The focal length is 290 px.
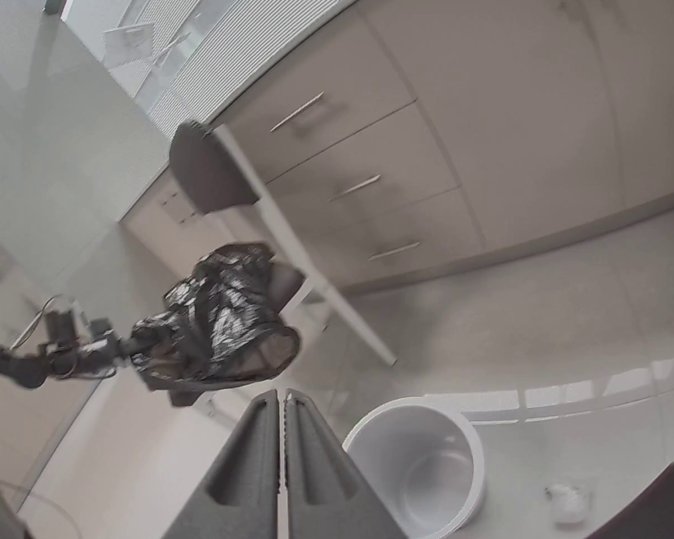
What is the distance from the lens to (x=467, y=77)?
462mm

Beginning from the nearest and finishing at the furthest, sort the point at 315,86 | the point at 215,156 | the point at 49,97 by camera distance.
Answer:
the point at 215,156, the point at 315,86, the point at 49,97

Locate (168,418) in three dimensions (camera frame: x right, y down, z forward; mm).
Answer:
(-768, 740, 1153)

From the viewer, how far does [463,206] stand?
0.675 meters

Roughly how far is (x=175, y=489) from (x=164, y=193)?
110.4cm

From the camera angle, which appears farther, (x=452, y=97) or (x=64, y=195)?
(x=64, y=195)

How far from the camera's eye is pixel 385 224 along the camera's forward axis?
2.527 ft

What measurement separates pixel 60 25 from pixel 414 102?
1.888 metres

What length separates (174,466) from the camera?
0.908 m

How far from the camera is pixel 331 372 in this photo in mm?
919

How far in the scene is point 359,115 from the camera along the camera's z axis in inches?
22.21

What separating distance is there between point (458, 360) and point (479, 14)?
744 millimetres

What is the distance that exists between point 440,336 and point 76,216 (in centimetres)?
142.3

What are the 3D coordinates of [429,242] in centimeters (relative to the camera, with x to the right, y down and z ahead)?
(25.0, -6.9, 78.0)

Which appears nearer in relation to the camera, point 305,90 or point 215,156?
point 215,156

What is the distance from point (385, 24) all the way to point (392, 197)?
0.385m

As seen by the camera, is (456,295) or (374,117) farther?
(456,295)

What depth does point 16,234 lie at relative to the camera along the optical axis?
2.182 feet

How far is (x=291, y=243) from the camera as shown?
0.572 meters

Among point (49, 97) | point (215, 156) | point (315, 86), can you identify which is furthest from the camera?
point (49, 97)

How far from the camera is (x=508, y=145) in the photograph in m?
0.539

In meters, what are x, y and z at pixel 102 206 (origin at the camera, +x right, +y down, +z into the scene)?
(-1.019, -0.265, 0.976)

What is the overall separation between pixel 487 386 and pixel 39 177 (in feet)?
5.532
